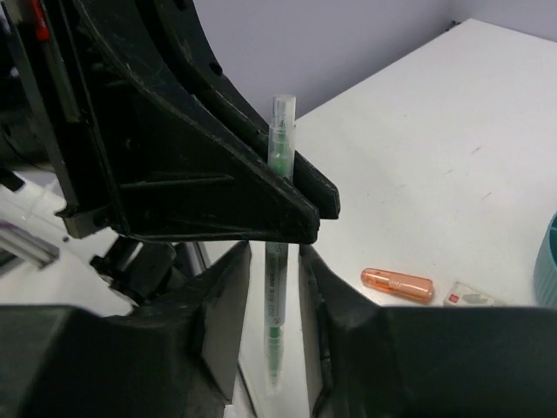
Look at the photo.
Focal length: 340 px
Teleop here, how wide is the orange highlighter seen at x=414, y=287 so I can set the jaws? Answer: about 0.026 m
How much distance separates the camera from the orange highlighter seen at x=414, y=287? Answer: about 0.391 m
Work out how long the orange highlighter seen at x=414, y=287 is. Answer: about 0.085 m
